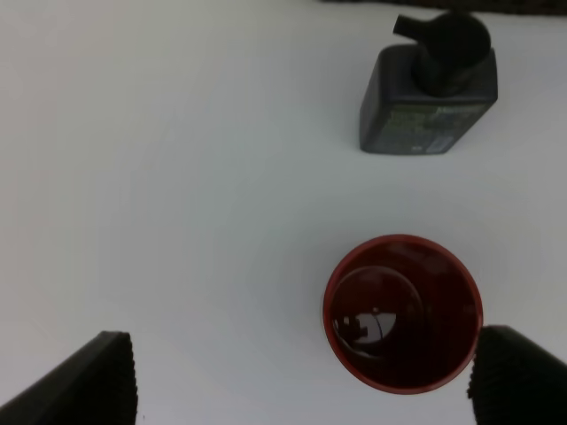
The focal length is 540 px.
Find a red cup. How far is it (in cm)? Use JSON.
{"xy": [402, 305], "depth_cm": 36.9}
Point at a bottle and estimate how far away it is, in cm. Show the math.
Position in the image: (431, 88)
Edges: (369, 83), (496, 83)
Size in pixels = 496 − 369 = 127 px
True size ≈ 7.1 cm
Depth = focal length × true size ÷ size in pixels = 540 × 7.1 ÷ 127 = 30.2 cm
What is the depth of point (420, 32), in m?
0.274
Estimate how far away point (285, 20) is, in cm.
41.8
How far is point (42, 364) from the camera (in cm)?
36.3
